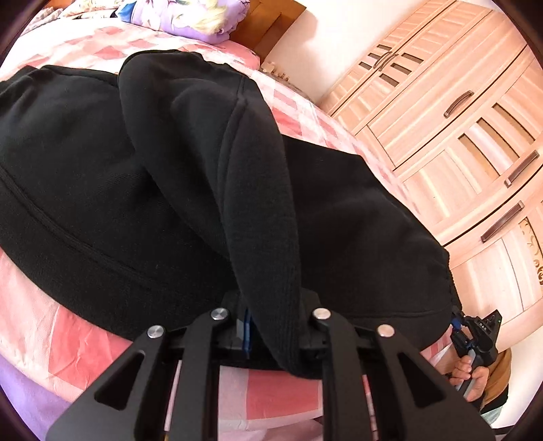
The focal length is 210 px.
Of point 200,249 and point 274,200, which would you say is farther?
point 200,249

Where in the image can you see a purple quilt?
(190, 15)

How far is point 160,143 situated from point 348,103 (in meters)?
1.473

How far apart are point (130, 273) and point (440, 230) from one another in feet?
2.556

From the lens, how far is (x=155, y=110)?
12.9cm

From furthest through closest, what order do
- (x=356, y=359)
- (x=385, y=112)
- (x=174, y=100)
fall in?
(x=385, y=112), (x=174, y=100), (x=356, y=359)

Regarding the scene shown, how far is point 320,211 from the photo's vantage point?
0.195 metres

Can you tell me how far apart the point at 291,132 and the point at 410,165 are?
0.702 m

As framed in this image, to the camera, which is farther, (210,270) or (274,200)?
(210,270)

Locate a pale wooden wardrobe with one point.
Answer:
(457, 112)

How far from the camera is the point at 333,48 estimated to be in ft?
3.925

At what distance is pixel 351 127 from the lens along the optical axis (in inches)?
44.06

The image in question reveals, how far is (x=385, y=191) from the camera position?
0.327 meters

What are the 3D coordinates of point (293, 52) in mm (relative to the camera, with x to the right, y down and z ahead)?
(188, -1374, 1257)

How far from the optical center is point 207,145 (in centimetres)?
11.6

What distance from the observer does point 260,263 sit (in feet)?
0.284

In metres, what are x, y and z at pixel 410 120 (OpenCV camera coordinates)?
(0.657, -0.485, 0.734)

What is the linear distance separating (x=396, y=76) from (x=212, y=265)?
1.396 m

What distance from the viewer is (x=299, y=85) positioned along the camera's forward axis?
4.913ft
